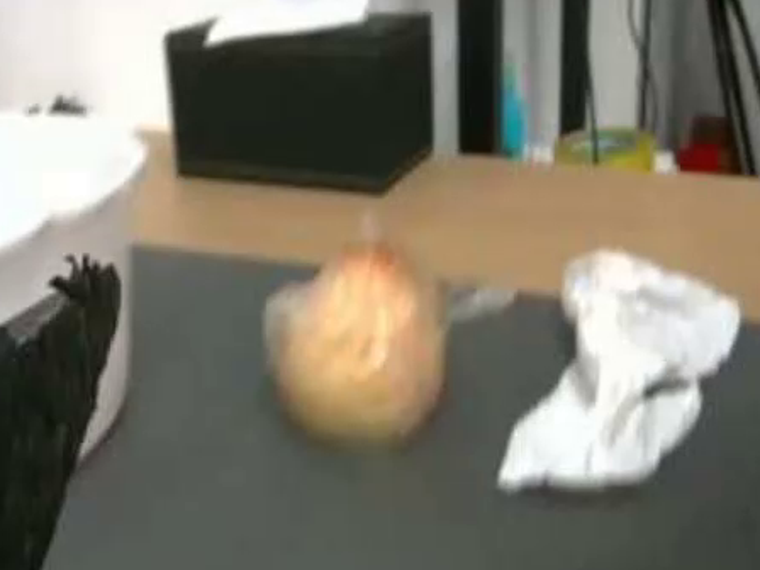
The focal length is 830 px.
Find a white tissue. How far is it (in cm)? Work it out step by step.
Position in the image: (257, 19)
Endpoints: (211, 26), (369, 4)
Span in the image = √((369 − 211)² + (26 − 4)²) = 160 px
Actual span ≈ 13.8 cm
Depth = focal length × actual span / span in the image = 830 × 13.8 / 160 = 71.6 cm
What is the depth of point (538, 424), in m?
0.364
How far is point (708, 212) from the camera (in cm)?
60.1
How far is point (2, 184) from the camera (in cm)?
46.2
